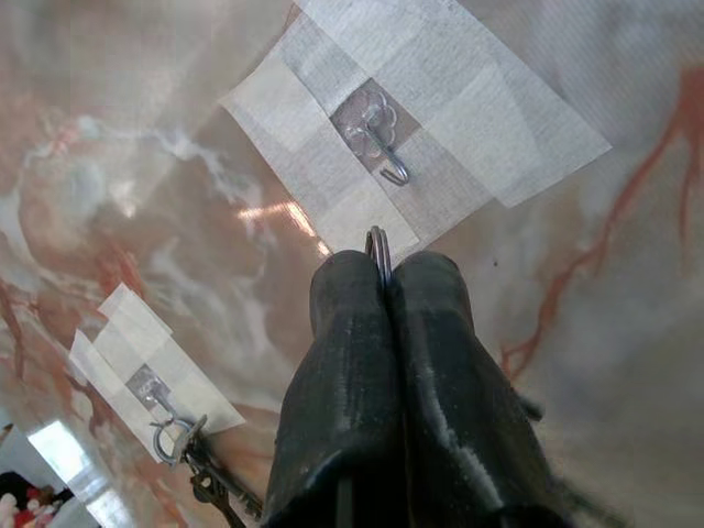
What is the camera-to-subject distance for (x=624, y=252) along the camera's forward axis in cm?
13.6

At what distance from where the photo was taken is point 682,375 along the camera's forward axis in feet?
0.466

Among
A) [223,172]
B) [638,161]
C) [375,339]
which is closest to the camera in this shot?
[375,339]

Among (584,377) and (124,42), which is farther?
(124,42)

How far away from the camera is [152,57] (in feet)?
0.615

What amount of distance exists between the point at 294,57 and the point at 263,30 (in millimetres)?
16

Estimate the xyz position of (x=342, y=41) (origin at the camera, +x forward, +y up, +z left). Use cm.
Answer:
(15.0, 7.5, 0.4)

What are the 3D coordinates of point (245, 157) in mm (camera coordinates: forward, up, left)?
(184, 44, 44)

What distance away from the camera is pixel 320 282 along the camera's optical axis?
0.098m

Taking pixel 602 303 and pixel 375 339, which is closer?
pixel 375 339

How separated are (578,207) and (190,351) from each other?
0.205 meters

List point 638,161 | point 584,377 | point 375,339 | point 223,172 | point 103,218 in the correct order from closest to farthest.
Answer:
point 375,339 < point 638,161 < point 584,377 < point 223,172 < point 103,218

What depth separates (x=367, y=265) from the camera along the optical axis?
9.9 cm

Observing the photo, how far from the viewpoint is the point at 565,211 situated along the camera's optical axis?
0.454 ft

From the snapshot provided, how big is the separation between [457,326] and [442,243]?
91mm

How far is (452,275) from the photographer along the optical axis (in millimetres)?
92

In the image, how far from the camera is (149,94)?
0.195 metres

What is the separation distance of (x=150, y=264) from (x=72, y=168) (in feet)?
0.218

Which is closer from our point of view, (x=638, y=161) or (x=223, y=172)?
(x=638, y=161)

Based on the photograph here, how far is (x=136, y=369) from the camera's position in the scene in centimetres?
27.8

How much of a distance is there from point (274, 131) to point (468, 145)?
7.5 cm

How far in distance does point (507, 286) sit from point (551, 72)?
2.72 inches

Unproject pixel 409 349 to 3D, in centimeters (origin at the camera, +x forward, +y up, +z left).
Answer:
(6.8, -1.3, -0.9)
